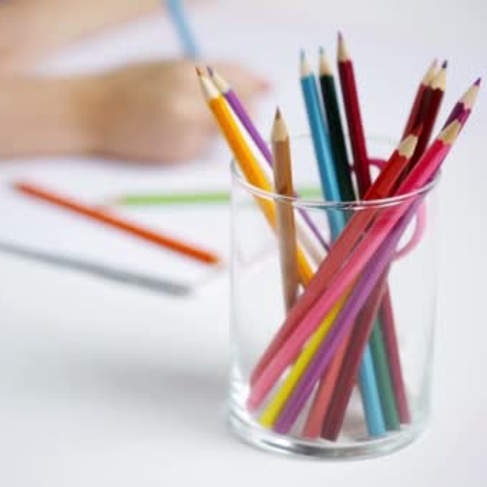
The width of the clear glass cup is 0.09 meters.
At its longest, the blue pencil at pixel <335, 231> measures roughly 0.17 meters.
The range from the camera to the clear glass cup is 0.72 meters.
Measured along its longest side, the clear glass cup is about 0.14 meters.
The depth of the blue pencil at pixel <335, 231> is 0.73 meters.
